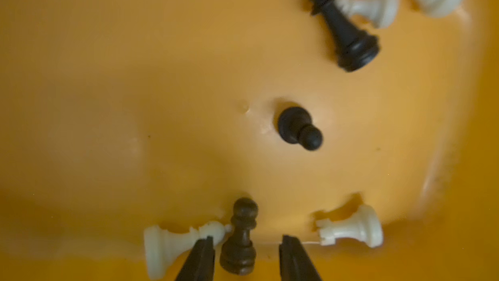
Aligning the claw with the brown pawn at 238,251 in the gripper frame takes 0.2 in to the left and 0.9 in down.
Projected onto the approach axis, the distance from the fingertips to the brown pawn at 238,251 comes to 0.7 in.
